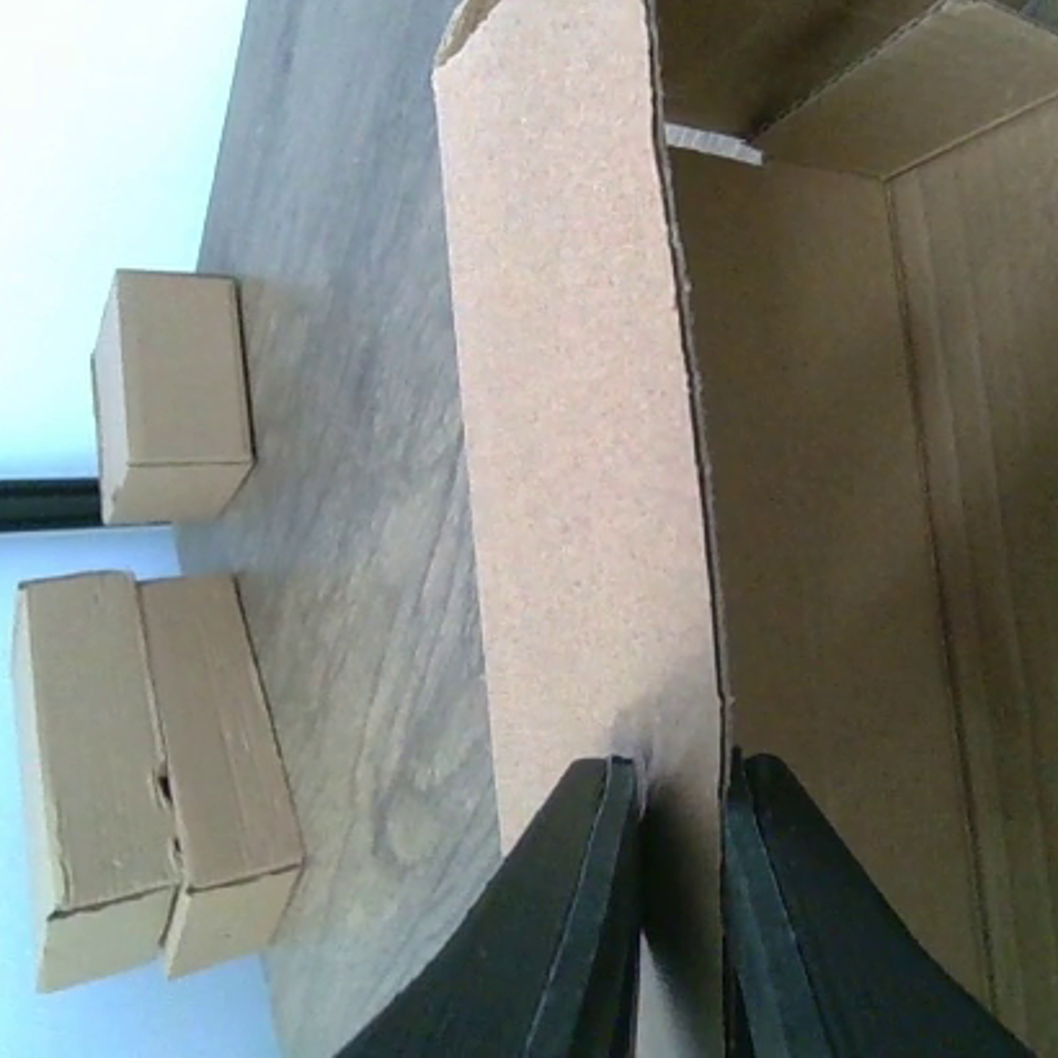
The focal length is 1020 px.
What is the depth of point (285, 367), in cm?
49.7
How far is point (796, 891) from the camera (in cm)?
6.5
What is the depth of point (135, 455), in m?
0.503
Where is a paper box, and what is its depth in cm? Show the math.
Position in the image: (91, 759)
Endpoints: (83, 577), (111, 970)
Apparent size = sqrt((111 - 83)^2 + (970 - 577)^2) = 394 px
Real size: about 19.5 cm
Depth = focal length * real size / apparent size = 1020 * 19.5 / 394 = 50.5 cm
